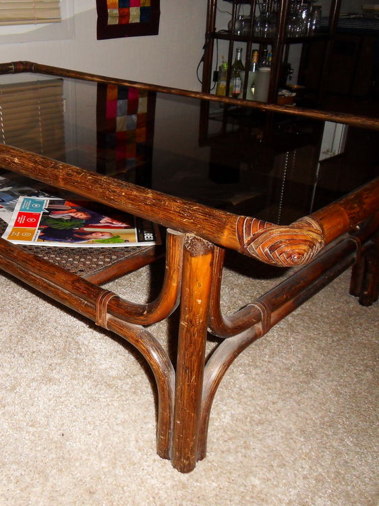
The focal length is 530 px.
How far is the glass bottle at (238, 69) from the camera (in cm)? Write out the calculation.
Edges: (240, 47), (234, 98)
Physical size: about 32.6 cm
Size in pixels = sqrt((240 - 234)^2 + (98 - 47)^2) = 51 px
Distance from the camera = focal length * physical size / size in pixels = 530 * 32.6 / 51 = 338.8 cm
